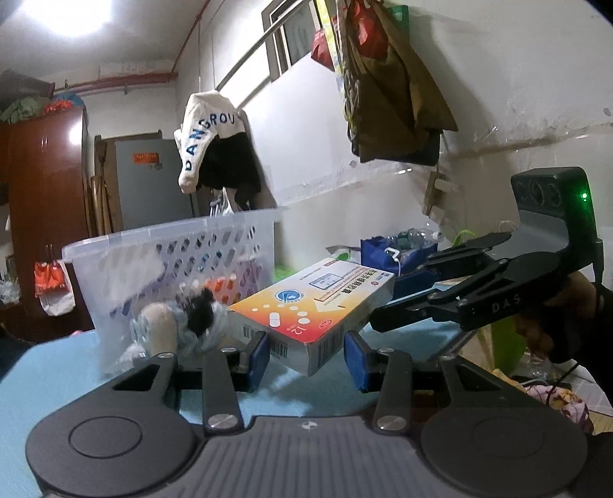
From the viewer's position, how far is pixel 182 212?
2679mm

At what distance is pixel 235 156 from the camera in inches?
57.87

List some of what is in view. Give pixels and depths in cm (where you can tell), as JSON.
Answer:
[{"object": "white slotted basket", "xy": [172, 264], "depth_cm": 29.6}, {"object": "plush toy", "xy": [180, 325], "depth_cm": 17.6}, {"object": "blue table", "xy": [57, 375]}, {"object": "blue bag", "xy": [398, 256], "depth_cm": 82.9}]

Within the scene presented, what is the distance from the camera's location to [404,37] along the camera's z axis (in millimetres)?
625

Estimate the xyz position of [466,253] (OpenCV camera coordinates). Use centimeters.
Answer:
(14.7, -1.8, 23.3)

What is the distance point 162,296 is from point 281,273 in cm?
116.2

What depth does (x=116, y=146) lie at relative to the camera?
2.18m

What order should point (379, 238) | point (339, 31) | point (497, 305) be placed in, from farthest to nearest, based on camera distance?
point (379, 238) > point (339, 31) > point (497, 305)

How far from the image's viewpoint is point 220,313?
0.20 metres

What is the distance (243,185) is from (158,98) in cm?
228.6

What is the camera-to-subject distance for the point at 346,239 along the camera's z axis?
3.828ft

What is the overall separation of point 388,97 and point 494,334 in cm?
62.9

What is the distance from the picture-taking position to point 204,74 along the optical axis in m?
1.91

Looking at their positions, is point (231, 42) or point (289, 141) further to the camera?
point (231, 42)

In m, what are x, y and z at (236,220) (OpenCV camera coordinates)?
(-0.082, -0.062, 0.326)

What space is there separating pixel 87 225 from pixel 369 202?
226.2cm

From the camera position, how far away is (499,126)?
575 millimetres

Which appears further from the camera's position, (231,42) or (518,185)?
(231,42)
